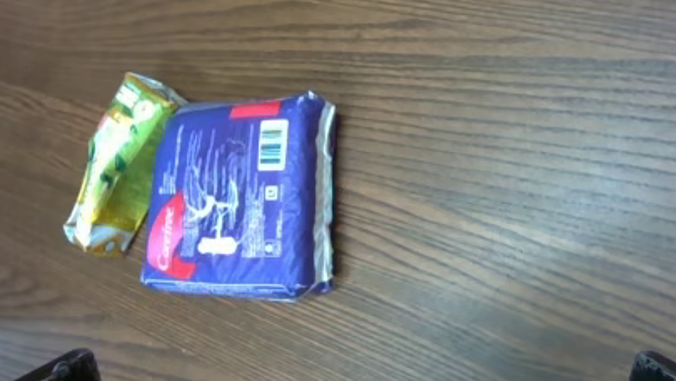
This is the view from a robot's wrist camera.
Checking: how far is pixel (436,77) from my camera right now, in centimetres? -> 36.4 cm
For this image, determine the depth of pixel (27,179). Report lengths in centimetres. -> 50.3 cm
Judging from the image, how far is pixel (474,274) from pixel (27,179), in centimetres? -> 40.8 cm
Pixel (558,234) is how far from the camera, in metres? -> 0.325 m
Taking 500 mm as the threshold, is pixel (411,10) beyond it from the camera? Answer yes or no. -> no
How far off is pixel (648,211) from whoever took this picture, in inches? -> 12.1 in
